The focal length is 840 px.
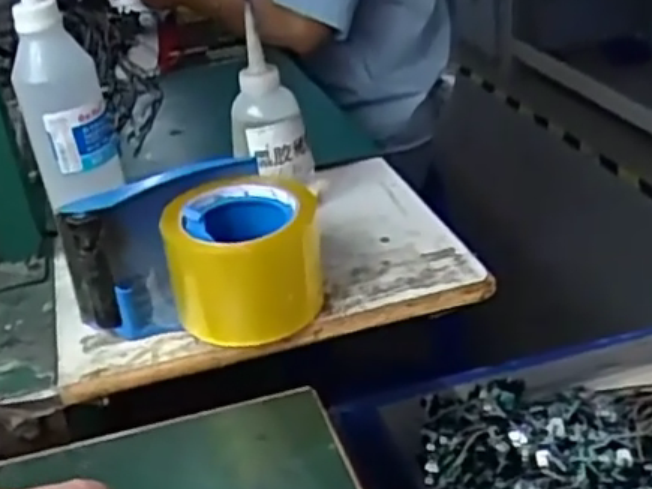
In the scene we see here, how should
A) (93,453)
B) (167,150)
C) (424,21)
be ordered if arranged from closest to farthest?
1. (93,453)
2. (167,150)
3. (424,21)

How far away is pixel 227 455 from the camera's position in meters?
0.502

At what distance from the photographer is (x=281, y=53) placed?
3.665 feet

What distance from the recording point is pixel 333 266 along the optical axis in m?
0.622

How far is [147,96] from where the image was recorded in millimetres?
982

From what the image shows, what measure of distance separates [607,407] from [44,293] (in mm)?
481

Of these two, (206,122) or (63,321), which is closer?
(63,321)

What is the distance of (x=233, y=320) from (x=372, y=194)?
8.55 inches

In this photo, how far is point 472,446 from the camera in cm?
67.6

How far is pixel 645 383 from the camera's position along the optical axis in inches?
32.60

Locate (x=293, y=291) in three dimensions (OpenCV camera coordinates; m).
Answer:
(-0.022, 0.031, 0.545)

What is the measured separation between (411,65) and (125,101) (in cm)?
47.2

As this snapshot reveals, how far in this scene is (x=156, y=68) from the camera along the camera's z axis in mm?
1065

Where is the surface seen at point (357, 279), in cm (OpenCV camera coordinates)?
(2.1, 2.5, 60.5)

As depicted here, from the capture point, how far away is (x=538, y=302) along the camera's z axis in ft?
6.907

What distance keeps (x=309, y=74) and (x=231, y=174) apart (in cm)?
64.3

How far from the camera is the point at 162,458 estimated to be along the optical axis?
0.497 metres

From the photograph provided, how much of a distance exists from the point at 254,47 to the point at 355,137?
2.038 ft

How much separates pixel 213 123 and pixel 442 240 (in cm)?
37.1

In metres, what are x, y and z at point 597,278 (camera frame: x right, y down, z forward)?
(0.662, 0.083, 2.143)

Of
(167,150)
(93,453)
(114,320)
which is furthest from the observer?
(167,150)

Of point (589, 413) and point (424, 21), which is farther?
point (424, 21)
